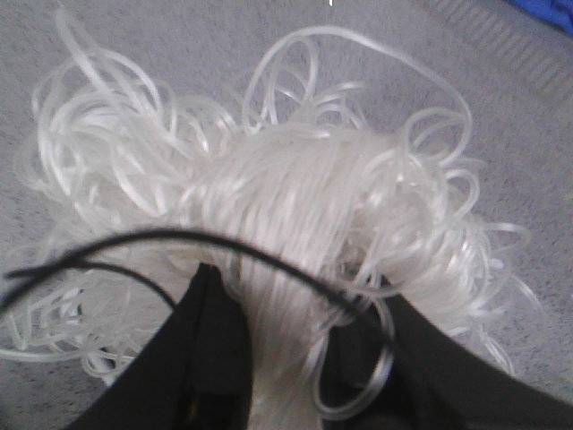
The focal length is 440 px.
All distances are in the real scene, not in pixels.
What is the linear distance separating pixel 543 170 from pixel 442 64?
166 mm

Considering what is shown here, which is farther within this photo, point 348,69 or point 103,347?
point 348,69

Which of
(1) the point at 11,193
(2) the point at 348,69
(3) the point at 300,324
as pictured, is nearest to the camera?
(3) the point at 300,324

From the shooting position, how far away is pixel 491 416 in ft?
0.20

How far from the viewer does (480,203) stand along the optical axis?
41.7cm

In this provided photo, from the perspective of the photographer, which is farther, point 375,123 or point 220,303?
point 375,123

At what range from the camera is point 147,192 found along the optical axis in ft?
0.42

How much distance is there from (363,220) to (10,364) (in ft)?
0.78

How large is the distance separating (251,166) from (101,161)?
55 mm

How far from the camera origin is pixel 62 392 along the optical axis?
240 mm

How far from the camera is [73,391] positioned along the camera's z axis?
0.794 ft

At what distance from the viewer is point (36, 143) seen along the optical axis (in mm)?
320

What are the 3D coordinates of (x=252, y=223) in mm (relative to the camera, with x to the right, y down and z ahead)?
(-8, 7, 100)

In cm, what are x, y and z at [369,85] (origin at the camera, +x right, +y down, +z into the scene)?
(8.7, -11.7, 46.9)

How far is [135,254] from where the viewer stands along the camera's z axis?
131mm

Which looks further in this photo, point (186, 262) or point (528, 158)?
point (528, 158)

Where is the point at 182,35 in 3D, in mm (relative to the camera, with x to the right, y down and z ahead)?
(-103, -157, 433)

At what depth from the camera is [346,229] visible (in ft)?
0.33

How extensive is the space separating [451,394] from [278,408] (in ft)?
0.15

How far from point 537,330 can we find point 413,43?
1.143ft

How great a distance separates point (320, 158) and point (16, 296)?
0.774ft

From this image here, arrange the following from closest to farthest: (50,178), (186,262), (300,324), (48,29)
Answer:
(300,324) < (186,262) < (50,178) < (48,29)

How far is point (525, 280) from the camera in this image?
0.38 m
